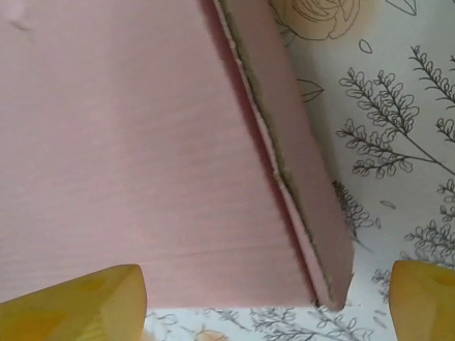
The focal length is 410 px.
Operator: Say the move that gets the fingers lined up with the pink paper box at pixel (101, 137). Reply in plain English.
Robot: About 5.1 cm to the left and 1.6 cm up.
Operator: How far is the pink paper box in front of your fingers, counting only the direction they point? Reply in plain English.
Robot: Still 4.3 cm.
